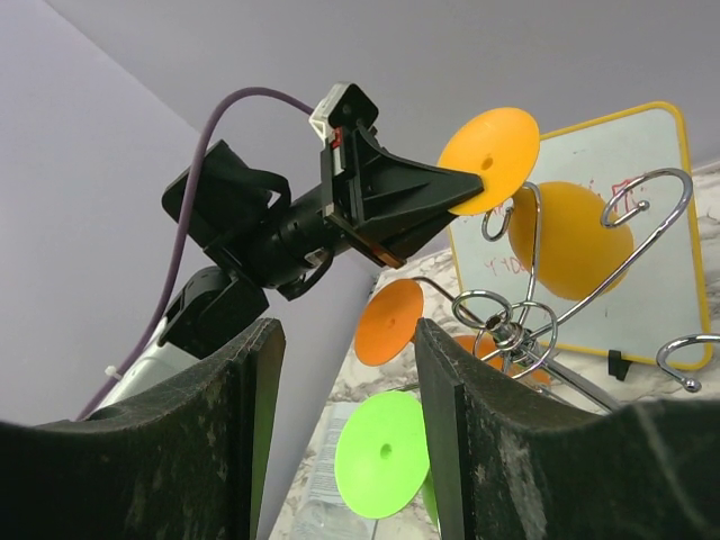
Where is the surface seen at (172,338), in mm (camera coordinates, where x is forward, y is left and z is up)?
(348, 151, -51)

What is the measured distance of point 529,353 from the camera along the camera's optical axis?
0.833 ft

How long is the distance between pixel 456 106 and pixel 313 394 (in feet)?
2.188

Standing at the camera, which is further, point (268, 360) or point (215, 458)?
point (268, 360)

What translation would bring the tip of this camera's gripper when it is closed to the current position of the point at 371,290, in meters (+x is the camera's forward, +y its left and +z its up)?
(1.006, -0.027, -0.026)

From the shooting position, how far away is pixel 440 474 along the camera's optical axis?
100 millimetres

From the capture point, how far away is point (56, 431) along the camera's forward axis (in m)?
0.042

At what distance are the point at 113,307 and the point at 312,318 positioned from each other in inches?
16.68

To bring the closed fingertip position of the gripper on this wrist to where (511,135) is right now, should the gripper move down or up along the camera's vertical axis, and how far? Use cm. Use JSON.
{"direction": "up", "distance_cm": 10.4}

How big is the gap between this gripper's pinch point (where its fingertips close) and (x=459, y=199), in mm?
159

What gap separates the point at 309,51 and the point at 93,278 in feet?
1.748

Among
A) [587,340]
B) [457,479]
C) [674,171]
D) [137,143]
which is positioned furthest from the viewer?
[137,143]

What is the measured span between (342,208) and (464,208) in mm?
82

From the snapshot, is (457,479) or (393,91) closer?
(457,479)

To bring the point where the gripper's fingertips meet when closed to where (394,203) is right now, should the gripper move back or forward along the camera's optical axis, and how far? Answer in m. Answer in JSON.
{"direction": "forward", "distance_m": 0.155}

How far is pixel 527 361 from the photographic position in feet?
0.864

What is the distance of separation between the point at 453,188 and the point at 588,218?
104 millimetres

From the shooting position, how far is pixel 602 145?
1.553 ft

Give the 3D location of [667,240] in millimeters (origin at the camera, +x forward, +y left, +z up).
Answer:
(444, -309, 34)

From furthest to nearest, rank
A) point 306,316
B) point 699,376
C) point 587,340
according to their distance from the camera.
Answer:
point 306,316 → point 587,340 → point 699,376

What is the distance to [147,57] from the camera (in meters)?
0.837

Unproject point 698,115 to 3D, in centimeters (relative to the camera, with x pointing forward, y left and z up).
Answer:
(59.7, -45.9, 21.7)

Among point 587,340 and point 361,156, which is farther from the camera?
point 587,340

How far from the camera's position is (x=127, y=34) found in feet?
2.643

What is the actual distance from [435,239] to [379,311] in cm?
65.8

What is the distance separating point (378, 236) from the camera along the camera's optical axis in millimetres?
302

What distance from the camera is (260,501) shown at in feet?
0.394
